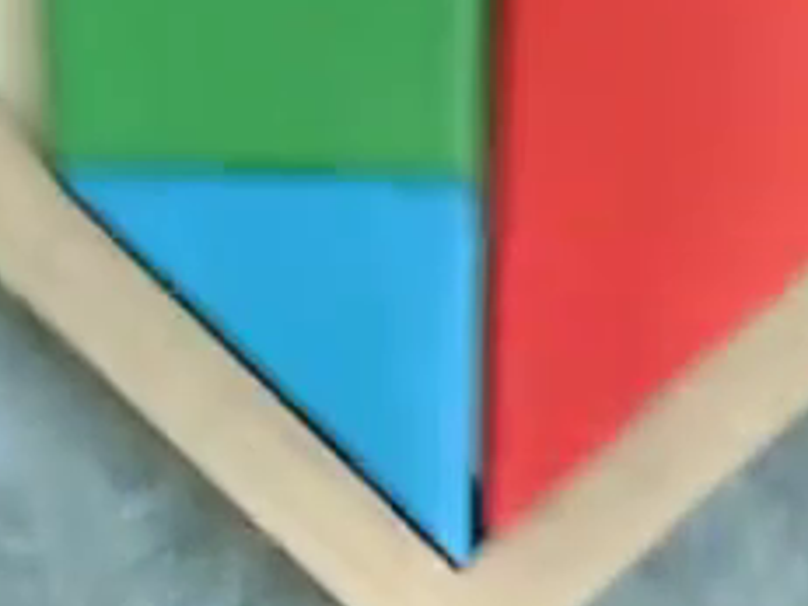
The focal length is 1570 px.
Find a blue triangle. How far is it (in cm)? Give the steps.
Position in the image: (337, 285)
Opposite edges: (259, 370), (444, 178)
Size in the image = sqrt((444 - 259)^2 + (370 - 178)^2) = 267 px
Actual size ≈ 2.3 cm
Distance = focal length * actual size / size in the image = 1570 * 2.3 / 267 = 13.5 cm
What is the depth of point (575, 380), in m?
0.137
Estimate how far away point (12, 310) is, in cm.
14.1
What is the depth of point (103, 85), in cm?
12.7
